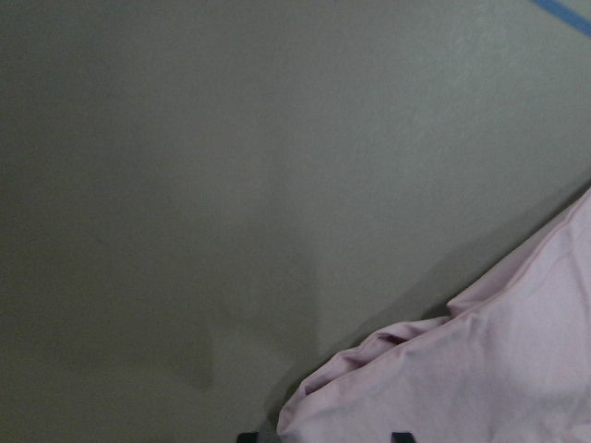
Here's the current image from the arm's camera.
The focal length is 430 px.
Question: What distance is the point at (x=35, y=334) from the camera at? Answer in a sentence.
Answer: The point at (x=35, y=334) sits about 176mm away.

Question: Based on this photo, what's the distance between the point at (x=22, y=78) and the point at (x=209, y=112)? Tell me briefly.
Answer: 78mm or so.

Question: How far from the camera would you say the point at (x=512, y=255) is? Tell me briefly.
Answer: Maybe 215mm.

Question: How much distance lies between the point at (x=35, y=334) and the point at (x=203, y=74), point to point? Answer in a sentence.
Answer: They're about 131mm apart.

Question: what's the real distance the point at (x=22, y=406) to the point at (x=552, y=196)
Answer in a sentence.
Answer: I get 264mm.

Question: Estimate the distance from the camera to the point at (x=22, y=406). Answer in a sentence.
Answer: It's about 173mm away.

